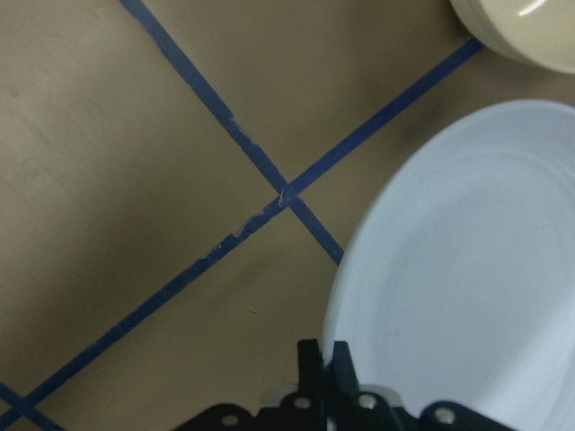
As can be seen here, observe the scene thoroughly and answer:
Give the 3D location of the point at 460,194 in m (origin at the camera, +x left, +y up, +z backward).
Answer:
(-0.073, 0.010, -0.178)

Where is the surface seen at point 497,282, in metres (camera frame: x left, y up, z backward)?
(-0.097, -0.031, -0.195)

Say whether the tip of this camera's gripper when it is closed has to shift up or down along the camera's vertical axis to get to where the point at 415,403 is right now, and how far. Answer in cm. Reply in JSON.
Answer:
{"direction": "down", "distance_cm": 2.9}

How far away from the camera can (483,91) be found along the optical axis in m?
0.288

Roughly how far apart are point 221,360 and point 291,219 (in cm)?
12.1

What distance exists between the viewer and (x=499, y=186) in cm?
18.2

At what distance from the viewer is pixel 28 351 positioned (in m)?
0.288

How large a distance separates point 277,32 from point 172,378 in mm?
254

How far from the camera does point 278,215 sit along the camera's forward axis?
0.951ft

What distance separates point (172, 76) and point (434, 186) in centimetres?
17.2

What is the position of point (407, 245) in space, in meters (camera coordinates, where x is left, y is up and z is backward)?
(-0.050, -0.012, -0.178)

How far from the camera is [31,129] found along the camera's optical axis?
0.819 feet

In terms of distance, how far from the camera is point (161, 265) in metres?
0.286

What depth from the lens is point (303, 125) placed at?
27.5 cm

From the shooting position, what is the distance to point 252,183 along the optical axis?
281mm

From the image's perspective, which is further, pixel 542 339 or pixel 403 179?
pixel 542 339

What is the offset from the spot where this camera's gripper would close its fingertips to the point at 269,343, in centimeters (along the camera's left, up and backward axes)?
(2.8, -3.9, -15.7)

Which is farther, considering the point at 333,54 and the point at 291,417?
the point at 333,54

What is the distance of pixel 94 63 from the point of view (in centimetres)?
24.5

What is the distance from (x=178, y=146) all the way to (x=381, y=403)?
0.672 ft

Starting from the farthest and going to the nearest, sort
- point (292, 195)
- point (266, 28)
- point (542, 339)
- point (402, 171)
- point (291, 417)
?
1. point (292, 195)
2. point (266, 28)
3. point (542, 339)
4. point (402, 171)
5. point (291, 417)

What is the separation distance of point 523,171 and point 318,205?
139 millimetres

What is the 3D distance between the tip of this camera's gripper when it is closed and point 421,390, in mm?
65

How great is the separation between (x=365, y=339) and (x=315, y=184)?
0.134m

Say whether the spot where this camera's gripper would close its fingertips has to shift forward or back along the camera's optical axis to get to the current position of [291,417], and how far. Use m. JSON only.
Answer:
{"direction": "back", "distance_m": 0.053}

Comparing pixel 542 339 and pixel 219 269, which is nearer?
pixel 542 339

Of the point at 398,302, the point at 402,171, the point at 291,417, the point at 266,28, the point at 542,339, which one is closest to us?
the point at 291,417
